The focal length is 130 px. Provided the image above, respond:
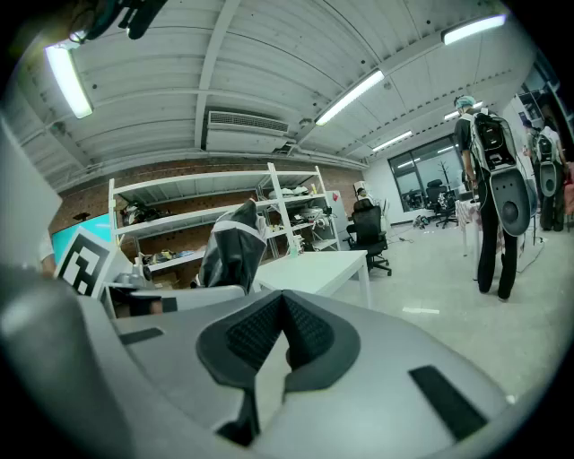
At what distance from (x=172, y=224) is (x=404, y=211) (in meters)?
6.408

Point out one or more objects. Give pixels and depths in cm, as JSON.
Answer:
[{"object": "table", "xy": [317, 268], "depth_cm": 79.8}, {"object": "umbrella", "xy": [231, 252], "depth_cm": 12.2}]

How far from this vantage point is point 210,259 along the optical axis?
0.130m

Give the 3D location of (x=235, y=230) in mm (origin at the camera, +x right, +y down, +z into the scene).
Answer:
(-49, 5, 125)

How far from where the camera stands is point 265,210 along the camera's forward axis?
2.294 metres

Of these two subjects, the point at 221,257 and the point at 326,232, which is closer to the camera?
the point at 221,257

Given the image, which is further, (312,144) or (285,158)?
(312,144)

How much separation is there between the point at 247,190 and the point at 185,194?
99.1 centimetres

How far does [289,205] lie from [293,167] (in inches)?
43.19

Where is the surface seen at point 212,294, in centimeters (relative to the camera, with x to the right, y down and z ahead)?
(-6.4, 6.0, 10.1)

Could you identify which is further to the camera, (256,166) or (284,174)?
(256,166)

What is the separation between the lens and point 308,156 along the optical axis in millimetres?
2888

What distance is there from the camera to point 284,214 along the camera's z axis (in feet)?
5.963

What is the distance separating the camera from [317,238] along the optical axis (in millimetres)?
2750

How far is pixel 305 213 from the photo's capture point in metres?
2.269

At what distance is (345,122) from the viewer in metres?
2.364

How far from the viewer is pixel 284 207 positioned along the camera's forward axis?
183.7cm

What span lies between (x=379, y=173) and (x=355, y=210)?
12.710 feet
